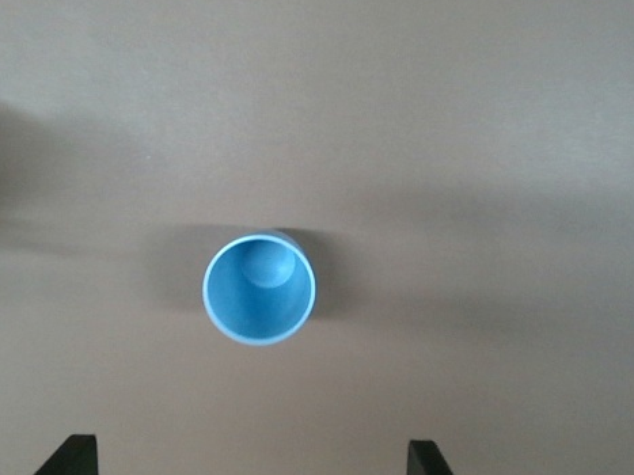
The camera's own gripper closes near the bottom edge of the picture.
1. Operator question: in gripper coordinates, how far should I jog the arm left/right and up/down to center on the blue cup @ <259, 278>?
Left 1.4 cm, up 2.8 cm
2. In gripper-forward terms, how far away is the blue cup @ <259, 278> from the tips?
About 30.9 cm
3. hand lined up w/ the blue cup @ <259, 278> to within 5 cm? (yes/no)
Yes
